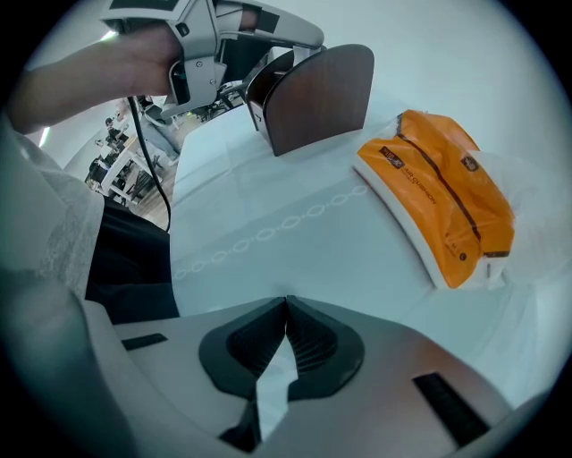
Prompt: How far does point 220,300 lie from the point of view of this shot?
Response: 4.5 inches

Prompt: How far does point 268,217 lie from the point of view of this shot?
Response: 5.4 inches

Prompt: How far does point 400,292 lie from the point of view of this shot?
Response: 3.5 inches

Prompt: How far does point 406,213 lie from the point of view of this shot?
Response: 3.7 inches

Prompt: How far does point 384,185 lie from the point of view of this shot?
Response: 4.2 inches

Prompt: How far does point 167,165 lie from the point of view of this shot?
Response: 69.5 inches

